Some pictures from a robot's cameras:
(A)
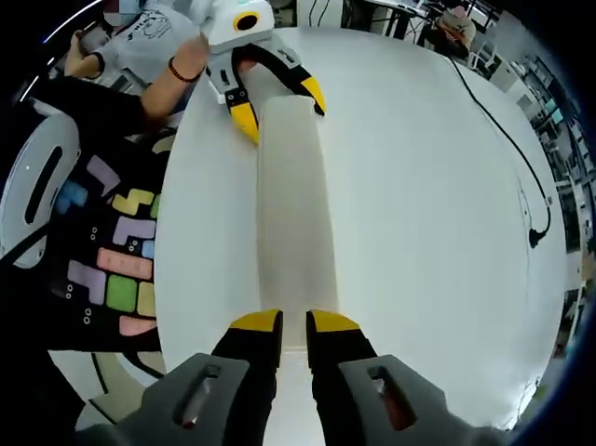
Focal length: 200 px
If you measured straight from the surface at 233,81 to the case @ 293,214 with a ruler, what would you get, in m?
0.155 metres
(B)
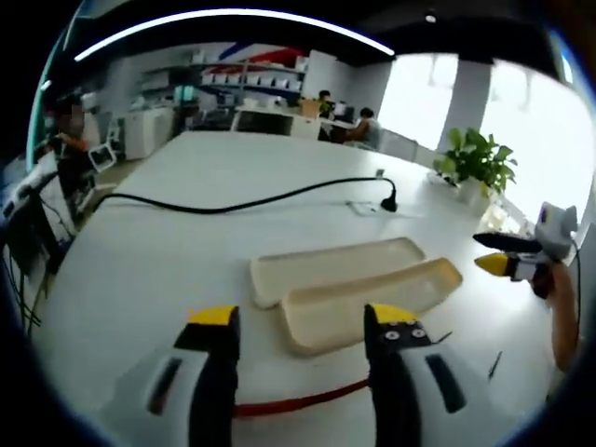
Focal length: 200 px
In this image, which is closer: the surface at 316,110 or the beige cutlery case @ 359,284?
The beige cutlery case @ 359,284
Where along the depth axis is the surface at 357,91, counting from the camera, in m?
4.102 metres
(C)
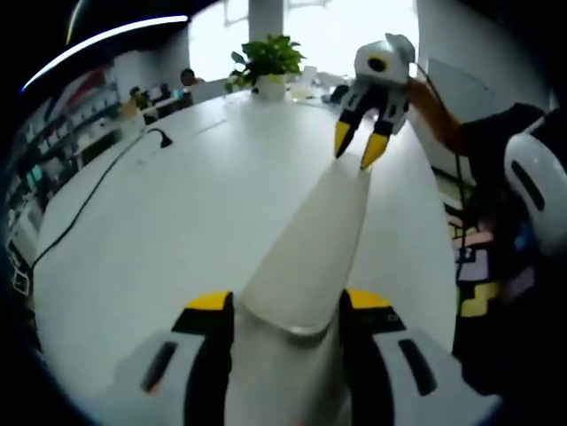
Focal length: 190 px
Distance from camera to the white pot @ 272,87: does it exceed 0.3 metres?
Yes
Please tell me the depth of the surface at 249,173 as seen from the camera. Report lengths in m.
0.257 metres
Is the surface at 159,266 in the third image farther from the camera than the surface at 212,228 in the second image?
No
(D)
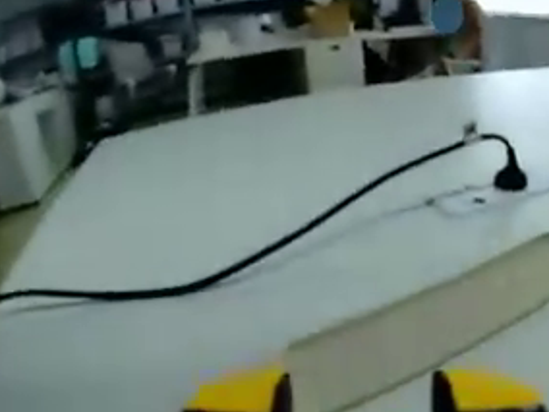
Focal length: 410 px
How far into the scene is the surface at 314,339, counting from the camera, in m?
0.230 metres
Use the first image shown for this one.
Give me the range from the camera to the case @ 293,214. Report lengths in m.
0.149 metres
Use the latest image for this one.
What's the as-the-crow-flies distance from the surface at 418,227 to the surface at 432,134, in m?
0.255 metres
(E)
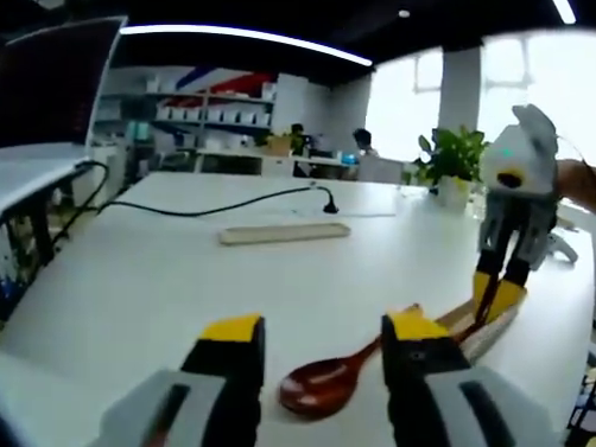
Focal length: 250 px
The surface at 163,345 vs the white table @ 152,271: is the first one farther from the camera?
No
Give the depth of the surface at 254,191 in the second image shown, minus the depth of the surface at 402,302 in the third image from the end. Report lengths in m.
0.193 metres
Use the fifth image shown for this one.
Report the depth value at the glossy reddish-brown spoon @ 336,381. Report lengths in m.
0.136 metres
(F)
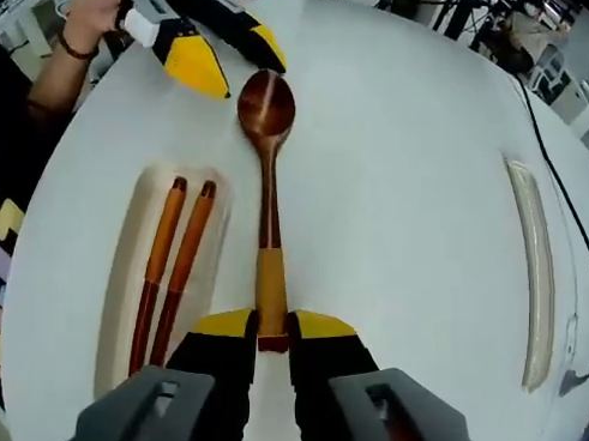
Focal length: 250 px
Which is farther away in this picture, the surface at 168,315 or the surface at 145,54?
The surface at 145,54
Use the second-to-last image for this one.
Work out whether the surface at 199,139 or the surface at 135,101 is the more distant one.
The surface at 199,139
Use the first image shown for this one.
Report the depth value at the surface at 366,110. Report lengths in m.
0.205 metres
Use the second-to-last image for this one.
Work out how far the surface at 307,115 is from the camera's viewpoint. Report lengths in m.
5.100 metres
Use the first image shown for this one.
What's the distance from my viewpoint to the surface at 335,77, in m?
0.223 metres
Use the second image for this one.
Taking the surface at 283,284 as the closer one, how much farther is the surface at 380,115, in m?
3.339 metres
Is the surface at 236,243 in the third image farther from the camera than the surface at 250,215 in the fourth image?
No
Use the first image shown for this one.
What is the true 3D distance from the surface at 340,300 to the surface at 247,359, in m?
0.111 metres
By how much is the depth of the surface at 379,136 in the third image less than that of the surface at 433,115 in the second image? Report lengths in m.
2.072 metres
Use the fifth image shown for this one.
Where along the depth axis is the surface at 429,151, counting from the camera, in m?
0.984 metres
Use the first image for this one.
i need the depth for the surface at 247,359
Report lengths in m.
0.061 metres
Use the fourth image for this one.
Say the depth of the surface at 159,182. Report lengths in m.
0.522 metres
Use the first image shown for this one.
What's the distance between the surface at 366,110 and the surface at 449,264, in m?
0.205 metres
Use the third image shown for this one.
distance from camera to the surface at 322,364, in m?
0.089 metres
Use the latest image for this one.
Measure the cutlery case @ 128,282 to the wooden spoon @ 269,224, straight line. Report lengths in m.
0.087 metres
